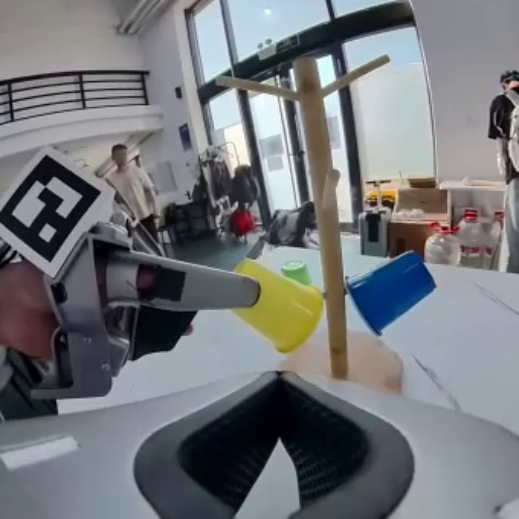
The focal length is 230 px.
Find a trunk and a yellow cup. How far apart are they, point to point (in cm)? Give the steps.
Trunk: at (322, 212), depth ≈ 19.9 cm
Yellow cup: at (281, 304), depth ≈ 18.8 cm
Gap in the image plane ≈ 8.6 cm
Depth gap = 19.9 - 18.8 = 1.1 cm
Total distance = √(gap in the image plane² + depth gap²) = √(8.6² + 1.1²) = 8.7 cm
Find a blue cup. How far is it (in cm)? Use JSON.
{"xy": [391, 292], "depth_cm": 20.7}
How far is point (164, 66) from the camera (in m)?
3.351
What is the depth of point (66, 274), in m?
0.104
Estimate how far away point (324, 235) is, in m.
0.208
